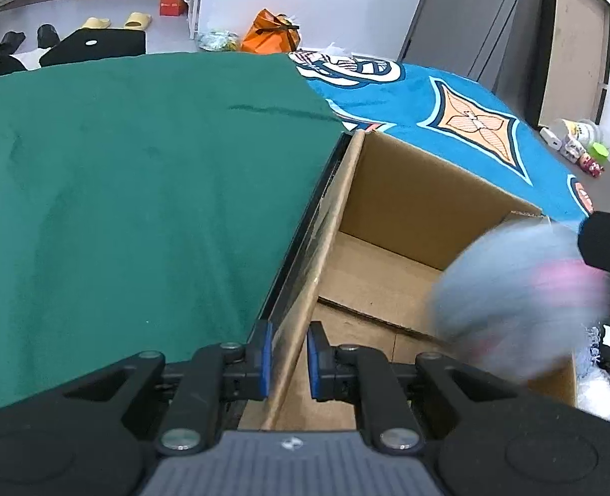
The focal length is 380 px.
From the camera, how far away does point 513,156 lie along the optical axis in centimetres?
46.9

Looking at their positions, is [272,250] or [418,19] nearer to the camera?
[272,250]

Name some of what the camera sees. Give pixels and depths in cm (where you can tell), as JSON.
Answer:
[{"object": "white bag", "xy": [601, 388]}, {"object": "green cloth", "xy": [95, 187], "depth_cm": 28.7}]

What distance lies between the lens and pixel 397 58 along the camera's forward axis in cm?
156.6

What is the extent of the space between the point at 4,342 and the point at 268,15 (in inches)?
50.52

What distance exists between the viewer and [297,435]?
0.061 meters

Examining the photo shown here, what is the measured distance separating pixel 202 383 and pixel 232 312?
16.8cm

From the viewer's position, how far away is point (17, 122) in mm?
317

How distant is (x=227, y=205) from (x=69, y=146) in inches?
7.23

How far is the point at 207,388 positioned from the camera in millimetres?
78

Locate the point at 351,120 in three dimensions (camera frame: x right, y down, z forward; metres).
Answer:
(0.057, -0.153, 0.429)

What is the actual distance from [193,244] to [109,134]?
172 millimetres

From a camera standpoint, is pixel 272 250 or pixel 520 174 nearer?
pixel 272 250

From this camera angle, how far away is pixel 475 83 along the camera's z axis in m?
0.609

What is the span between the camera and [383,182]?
0.248 m

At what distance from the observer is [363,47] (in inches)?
58.22

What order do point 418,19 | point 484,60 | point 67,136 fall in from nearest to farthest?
1. point 67,136
2. point 484,60
3. point 418,19

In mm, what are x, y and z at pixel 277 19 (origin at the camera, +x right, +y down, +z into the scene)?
(-89, -798, 1130)
